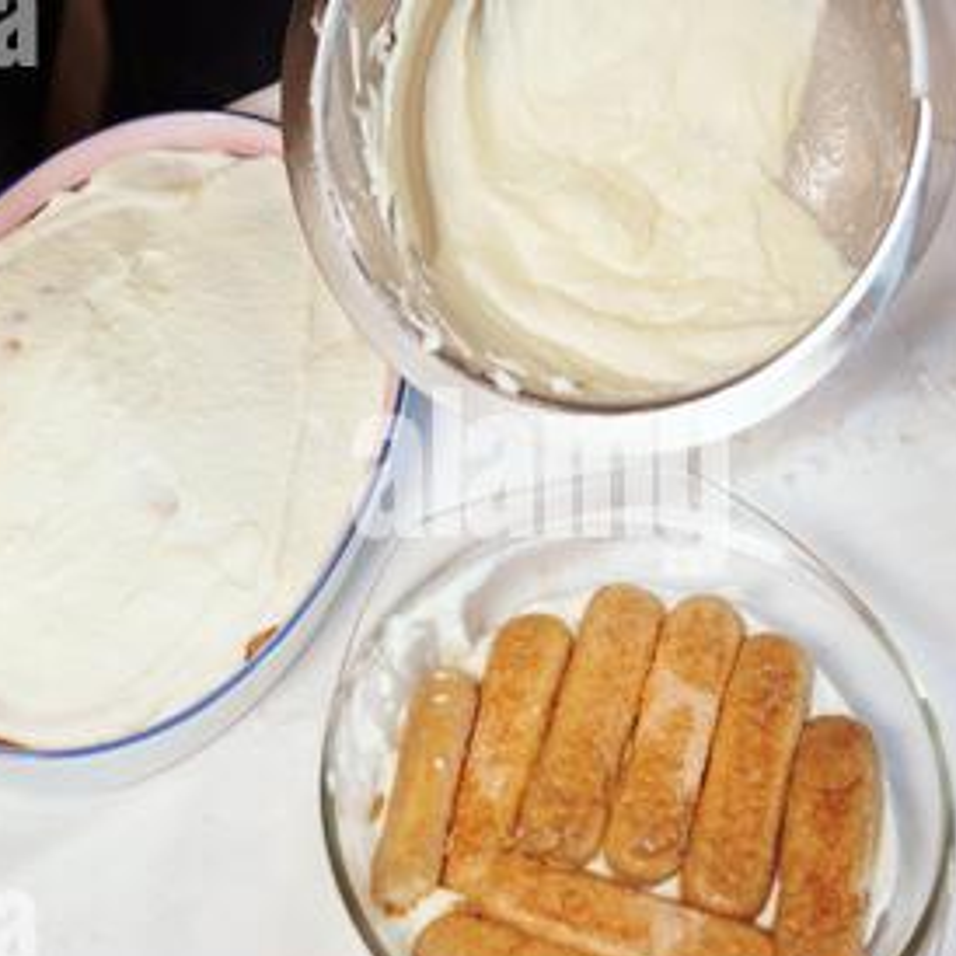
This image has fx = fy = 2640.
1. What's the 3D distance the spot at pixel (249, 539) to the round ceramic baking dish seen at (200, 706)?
2.6 inches
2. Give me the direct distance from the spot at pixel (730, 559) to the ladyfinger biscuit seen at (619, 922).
5.8 inches
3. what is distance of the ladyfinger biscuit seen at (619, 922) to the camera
35.8 inches
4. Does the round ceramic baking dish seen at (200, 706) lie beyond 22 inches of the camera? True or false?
True
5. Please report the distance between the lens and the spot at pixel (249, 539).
37.7 inches
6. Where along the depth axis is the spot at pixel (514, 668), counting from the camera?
37.7 inches
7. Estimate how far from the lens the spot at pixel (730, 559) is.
38.5 inches
